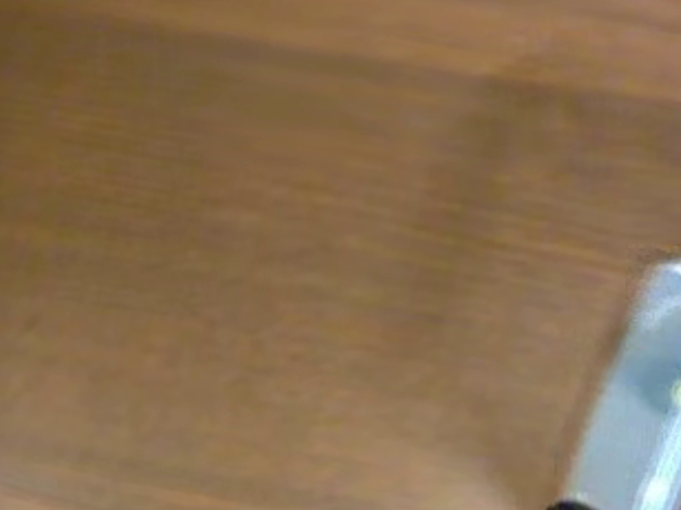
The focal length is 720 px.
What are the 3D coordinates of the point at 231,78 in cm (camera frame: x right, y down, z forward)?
(-5.9, -9.5, 39.1)

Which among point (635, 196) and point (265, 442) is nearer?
point (265, 442)

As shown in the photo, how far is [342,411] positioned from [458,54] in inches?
7.83

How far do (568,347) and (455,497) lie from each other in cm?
9.8

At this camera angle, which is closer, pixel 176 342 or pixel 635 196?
pixel 176 342

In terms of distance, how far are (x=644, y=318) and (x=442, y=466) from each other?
12.9 cm

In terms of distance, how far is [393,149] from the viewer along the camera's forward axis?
0.40m

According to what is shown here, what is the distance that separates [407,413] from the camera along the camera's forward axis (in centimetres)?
39.0

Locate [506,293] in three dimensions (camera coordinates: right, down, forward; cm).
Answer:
(8.5, 2.1, 40.0)

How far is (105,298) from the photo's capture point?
1.230ft

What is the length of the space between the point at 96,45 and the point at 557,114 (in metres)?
0.25

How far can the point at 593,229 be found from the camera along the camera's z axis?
0.41 meters

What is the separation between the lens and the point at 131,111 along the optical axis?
383 millimetres

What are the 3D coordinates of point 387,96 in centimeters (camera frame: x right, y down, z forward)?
(2.3, -8.4, 39.9)

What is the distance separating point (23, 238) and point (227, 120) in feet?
0.42

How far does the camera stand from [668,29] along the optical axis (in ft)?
1.37

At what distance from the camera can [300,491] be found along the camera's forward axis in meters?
0.38

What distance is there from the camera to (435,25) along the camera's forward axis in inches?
15.92

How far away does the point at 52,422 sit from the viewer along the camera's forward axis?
0.37 metres

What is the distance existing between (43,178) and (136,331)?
3.89 inches
